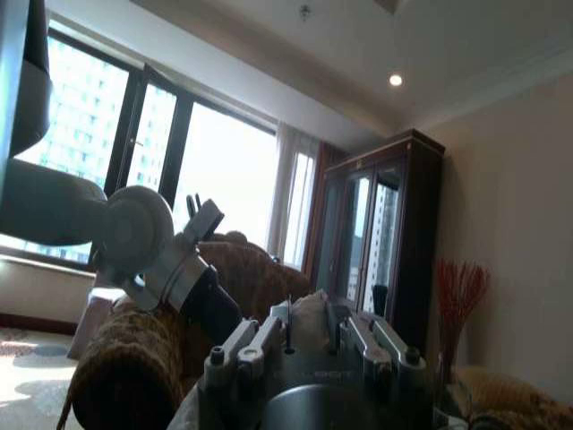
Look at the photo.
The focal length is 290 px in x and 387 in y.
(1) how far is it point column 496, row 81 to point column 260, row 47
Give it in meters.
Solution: about 2.135 m
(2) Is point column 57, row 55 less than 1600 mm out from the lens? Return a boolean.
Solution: false
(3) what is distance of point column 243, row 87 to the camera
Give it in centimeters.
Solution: about 333.1 cm
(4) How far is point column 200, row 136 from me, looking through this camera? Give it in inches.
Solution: about 160.7 in
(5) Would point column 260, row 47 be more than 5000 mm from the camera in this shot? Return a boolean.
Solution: false
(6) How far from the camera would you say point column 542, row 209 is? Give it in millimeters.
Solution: about 2013 mm
